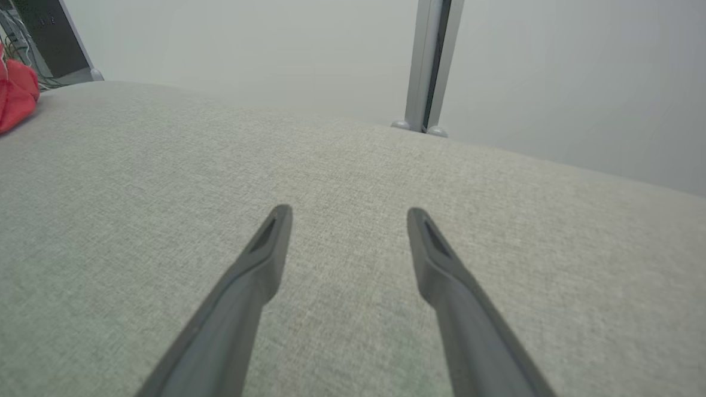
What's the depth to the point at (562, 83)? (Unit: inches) 16.6 in
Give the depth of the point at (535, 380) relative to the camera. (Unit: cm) 5.4 cm
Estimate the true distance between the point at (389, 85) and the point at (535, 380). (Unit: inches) 21.3 in
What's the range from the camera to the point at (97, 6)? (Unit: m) 0.734 m
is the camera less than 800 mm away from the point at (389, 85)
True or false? true
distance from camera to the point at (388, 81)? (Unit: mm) 532 mm
